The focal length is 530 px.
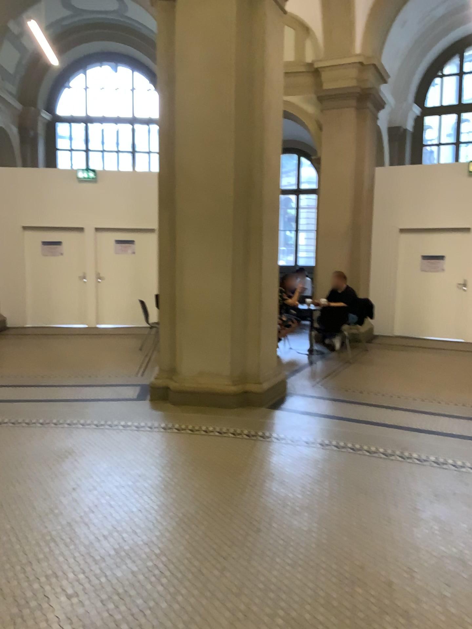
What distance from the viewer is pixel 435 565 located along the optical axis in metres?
2.59

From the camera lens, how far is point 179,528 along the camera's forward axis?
9.52 feet

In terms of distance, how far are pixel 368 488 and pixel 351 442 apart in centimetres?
85

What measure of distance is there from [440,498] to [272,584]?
1.41 meters

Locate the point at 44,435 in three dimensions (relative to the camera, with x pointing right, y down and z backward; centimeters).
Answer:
(-158, 100, -432)

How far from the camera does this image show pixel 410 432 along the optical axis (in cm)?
452

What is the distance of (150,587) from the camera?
2391 millimetres

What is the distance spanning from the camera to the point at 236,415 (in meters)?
4.93

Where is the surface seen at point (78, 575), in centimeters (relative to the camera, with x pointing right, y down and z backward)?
(-74, 123, -247)

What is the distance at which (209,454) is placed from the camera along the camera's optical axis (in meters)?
3.95

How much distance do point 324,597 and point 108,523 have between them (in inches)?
49.8

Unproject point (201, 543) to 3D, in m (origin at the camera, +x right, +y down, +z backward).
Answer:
(-0.19, 1.21, -2.76)

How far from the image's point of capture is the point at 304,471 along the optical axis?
145 inches

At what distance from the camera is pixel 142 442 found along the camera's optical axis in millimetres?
4180

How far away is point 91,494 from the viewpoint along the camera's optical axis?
330 centimetres
